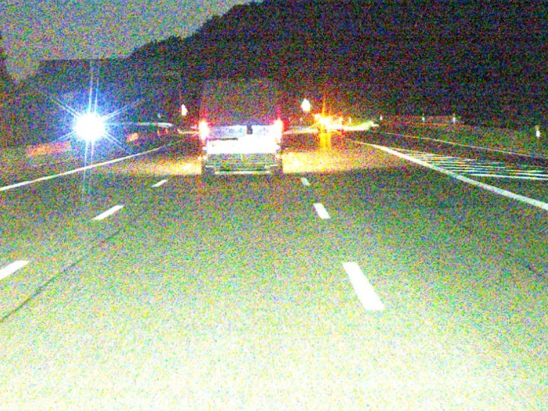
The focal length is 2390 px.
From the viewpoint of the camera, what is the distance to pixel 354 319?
18.8m

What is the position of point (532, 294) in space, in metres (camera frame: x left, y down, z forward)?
(-2.33, 0.80, 21.56)

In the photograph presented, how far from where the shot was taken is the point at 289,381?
14497 millimetres

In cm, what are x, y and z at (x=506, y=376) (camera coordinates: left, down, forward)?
(-144, 105, 1487)

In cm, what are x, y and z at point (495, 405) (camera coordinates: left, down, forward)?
(-124, 111, 1341)

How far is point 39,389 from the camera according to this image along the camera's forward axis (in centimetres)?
1400

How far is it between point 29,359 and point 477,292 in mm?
7058

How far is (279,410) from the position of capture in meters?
13.1

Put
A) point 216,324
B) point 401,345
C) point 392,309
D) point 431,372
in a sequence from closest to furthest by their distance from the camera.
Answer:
point 431,372 → point 401,345 → point 216,324 → point 392,309

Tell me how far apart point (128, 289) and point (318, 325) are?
4087 millimetres

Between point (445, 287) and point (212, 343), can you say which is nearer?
point (212, 343)

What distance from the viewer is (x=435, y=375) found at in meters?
14.9

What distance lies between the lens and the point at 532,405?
43.9ft

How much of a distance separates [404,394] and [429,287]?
28.9ft

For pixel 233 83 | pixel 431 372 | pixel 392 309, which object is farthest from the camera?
pixel 233 83

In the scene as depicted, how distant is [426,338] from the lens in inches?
684

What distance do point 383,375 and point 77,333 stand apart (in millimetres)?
3555

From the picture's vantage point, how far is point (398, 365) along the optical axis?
15.4 meters

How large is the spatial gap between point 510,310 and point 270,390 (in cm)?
627

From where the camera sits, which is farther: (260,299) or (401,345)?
(260,299)

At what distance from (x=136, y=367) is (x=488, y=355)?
2.51 meters

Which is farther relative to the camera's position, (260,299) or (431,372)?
(260,299)

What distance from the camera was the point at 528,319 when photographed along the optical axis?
62.2 ft
